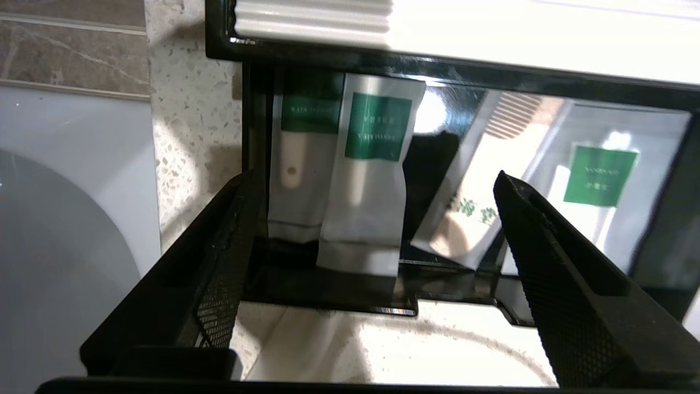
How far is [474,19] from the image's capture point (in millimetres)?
114

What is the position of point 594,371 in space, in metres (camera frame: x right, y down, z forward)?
(0.051, 0.036, 0.075)

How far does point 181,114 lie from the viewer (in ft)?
0.61

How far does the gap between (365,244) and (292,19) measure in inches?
4.36

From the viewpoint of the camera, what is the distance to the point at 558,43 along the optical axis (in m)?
0.12

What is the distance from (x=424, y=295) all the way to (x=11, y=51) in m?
0.57

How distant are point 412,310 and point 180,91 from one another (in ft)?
0.52

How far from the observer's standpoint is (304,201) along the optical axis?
0.18m

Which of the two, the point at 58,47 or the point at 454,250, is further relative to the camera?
the point at 58,47

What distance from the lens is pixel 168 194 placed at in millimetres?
201

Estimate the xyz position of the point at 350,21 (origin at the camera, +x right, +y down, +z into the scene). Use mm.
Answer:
(-1, -56, 111)

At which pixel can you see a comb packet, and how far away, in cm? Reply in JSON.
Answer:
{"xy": [480, 203], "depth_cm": 17.9}

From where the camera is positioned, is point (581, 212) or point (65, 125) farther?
point (65, 125)

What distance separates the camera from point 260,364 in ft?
0.79

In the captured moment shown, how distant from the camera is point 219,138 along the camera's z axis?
19.0cm

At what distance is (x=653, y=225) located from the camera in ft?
0.59

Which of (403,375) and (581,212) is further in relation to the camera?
(403,375)

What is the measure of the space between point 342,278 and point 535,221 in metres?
0.10
